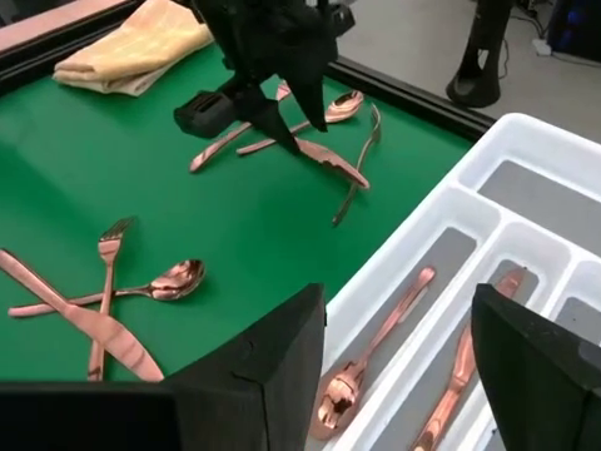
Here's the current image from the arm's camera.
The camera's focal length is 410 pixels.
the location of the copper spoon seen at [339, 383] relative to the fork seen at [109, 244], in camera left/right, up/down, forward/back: 20.4 cm to the right, 9.4 cm down and 6.6 cm back
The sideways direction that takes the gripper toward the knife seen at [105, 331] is left.
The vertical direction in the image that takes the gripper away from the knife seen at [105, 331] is up.
